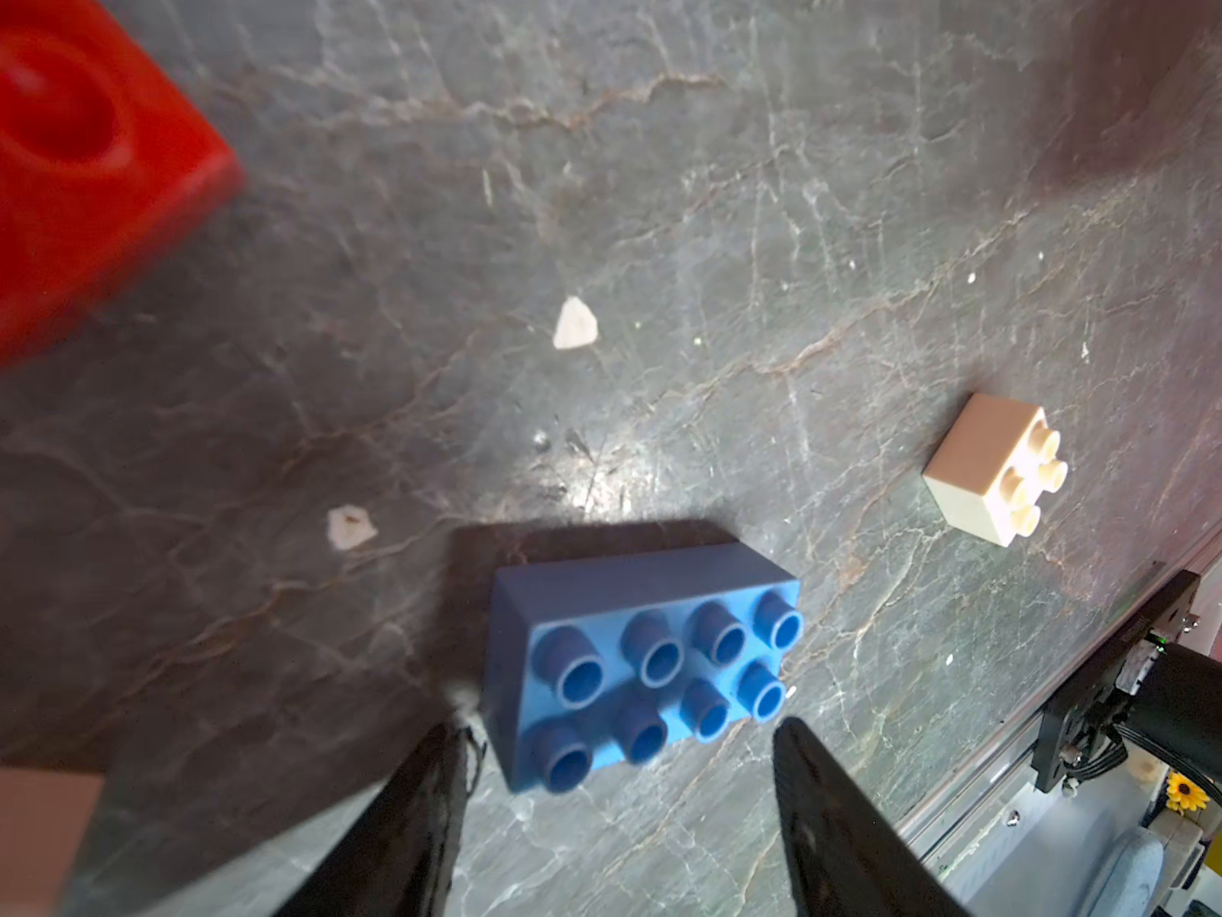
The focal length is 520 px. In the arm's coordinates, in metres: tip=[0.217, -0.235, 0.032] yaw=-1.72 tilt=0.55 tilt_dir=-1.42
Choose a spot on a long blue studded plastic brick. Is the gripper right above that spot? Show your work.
Long blue studded plastic brick: pixel (644, 658)
Where the gripper would land: (618, 748)
Error right in the image ≈ 0.004 m
Error up in the image ≈ 0.020 m
Image right, in the arm's axes = (cos(yaw), sin(yaw)) = (cos(-1.72), sin(-1.72)) = (-0.149, -0.989)
Image up, in the arm's axes = (-sin(yaw), cos(yaw)) = (0.989, -0.149)
Move = error right * image right + error up * image up = 0.004 * (-0.149, -0.989) + 0.020 * (0.989, -0.149) = (0.019, -0.007) m
Target = tip + move = (0.217, -0.235) + (0.019, -0.007) = (0.236, -0.242) m
Length of the move = sqrt(0.019^2 + (-0.007)^2) = 0.02025 m
Lined up (within 0.02 m)? 0.02025 >= 0.02, so no
